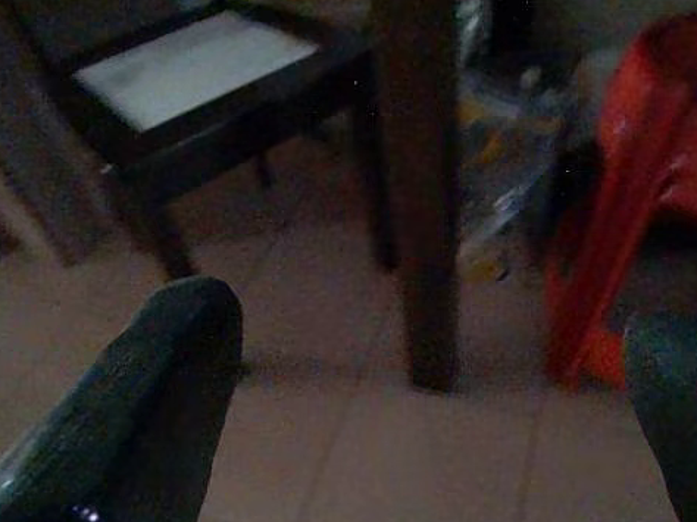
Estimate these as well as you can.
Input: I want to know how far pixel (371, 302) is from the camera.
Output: Pixel (371, 302) sits about 40.8 in away.
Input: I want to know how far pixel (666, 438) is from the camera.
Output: Pixel (666, 438) sits about 3.3 in away.
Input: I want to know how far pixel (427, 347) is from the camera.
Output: Pixel (427, 347) sits about 32.1 in away.
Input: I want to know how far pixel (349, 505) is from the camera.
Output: Pixel (349, 505) sits about 31.5 in away.
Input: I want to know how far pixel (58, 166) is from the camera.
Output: Pixel (58, 166) sits about 44.4 in away.
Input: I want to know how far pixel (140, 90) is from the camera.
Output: Pixel (140, 90) sits about 31.6 in away.
